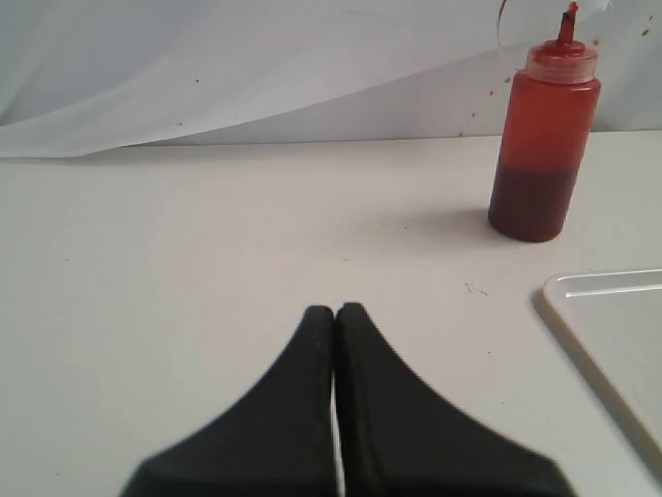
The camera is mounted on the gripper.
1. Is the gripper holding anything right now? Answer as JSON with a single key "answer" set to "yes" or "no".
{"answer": "no"}
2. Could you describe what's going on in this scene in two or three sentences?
A red squeeze bottle stands on a white tabletop, with part of a pale tray in view at the right edge. White sheeting hangs behind the table, and there are small dark and reddish specks here and there. The dark tips of a gripper reach in from the bottom of the view.
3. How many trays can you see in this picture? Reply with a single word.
One
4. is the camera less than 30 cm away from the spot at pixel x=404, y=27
no
